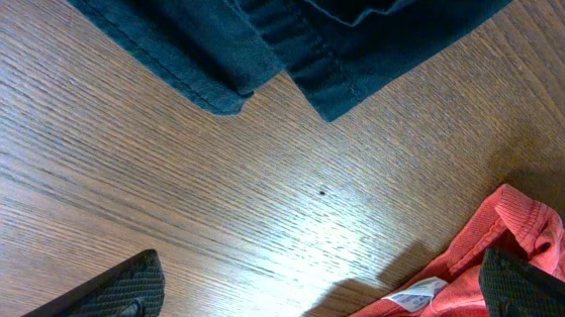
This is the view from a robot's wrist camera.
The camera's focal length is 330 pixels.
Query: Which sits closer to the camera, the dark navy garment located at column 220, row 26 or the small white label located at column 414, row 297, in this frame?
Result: The dark navy garment is closest.
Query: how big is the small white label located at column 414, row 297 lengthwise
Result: That's around 34 millimetres.
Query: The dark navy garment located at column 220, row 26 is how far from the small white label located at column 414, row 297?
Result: Close to 189 millimetres.
